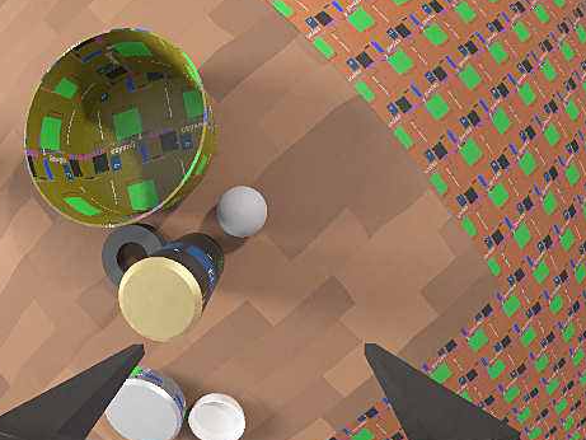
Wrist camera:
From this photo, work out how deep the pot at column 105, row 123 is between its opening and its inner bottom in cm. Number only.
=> 9
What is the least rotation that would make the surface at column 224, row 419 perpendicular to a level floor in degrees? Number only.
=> 90
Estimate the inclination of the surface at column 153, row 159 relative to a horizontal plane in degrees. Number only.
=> 0
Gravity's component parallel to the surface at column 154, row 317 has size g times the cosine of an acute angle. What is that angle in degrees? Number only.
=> 90
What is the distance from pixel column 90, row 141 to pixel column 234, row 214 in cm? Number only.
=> 17
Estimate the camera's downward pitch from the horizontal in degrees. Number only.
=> 84
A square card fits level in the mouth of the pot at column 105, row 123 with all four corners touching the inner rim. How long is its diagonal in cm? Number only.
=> 14
